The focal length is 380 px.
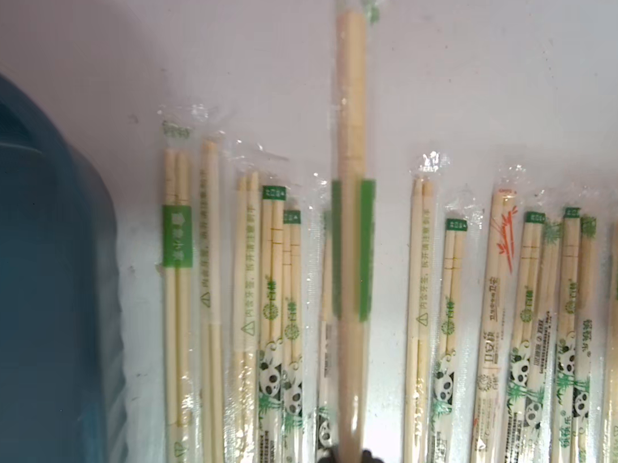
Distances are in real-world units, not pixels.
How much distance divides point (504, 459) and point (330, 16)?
0.25m

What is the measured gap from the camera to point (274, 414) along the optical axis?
7.48 inches

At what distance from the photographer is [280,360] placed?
19.1 centimetres

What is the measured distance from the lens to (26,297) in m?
0.18

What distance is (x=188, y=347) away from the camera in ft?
0.61

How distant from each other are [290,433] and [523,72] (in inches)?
8.90

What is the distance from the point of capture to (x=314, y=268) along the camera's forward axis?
0.19m

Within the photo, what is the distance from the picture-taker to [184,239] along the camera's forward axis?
186 millimetres

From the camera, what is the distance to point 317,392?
19.4 centimetres

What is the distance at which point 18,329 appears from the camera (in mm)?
175

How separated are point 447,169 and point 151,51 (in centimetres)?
15.3

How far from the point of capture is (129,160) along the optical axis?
0.18m

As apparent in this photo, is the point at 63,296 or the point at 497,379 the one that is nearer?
the point at 63,296

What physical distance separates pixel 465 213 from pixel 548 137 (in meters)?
0.07

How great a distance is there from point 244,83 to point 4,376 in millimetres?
162

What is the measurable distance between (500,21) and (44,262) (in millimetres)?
254

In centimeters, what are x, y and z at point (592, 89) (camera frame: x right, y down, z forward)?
(17.0, -7.9, 21.9)

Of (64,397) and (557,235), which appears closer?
(64,397)

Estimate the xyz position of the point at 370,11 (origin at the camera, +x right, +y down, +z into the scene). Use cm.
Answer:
(3.2, -10.3, 19.8)

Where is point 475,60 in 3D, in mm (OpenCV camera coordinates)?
(92, -87, 208)

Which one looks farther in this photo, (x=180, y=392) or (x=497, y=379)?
(x=497, y=379)
